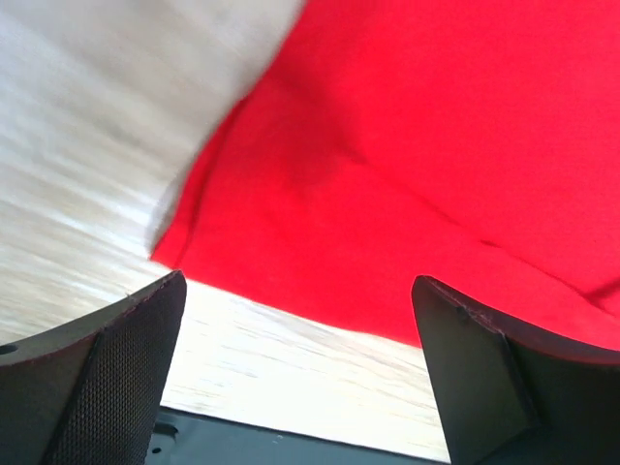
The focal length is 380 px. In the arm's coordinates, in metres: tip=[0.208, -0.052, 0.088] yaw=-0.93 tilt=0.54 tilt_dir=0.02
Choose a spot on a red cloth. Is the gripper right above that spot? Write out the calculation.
Red cloth: pixel (436, 139)
Spot straight below the gripper: (259, 213)
Offset right in the image ≈ 0.111 m
Offset up in the image ≈ 0.035 m
Image right, in the arm's axes = (cos(yaw), sin(yaw)) = (cos(-0.93), sin(-0.93)) = (0.598, -0.802)
Image up, in the arm's axes = (-sin(yaw), cos(yaw)) = (0.802, 0.598)
Move = offset right × image right + offset up × image up = 0.111 × (0.598, -0.802) + 0.035 × (0.802, 0.598) = (0.094, -0.068) m
Target = tip + move = (0.208, -0.052) + (0.094, -0.068) = (0.302, -0.120) m
Distance to move = √(0.094² + (-0.068)²) = 0.116 m
Lined up (within 0.02 m)? 0.116 ≥ 0.02, so no
